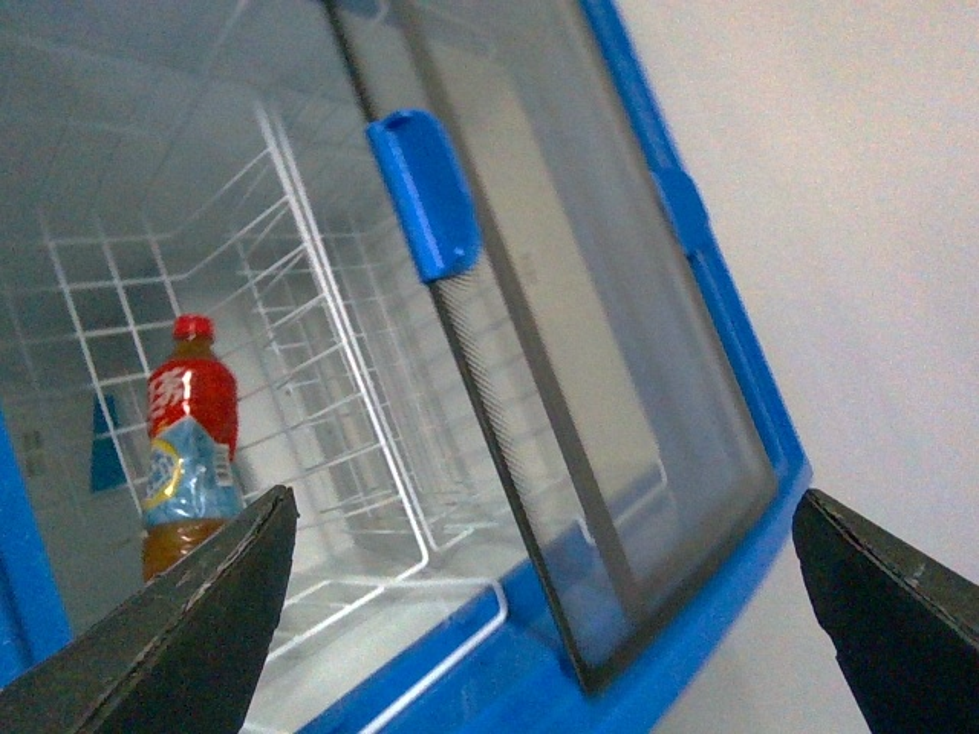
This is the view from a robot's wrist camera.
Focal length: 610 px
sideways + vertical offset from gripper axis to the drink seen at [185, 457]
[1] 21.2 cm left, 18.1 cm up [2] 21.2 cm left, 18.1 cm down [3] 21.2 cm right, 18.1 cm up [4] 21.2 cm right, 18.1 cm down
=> [2] 21.2 cm left, 18.1 cm down
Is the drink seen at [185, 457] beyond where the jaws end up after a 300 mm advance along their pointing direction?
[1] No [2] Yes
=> [1] No
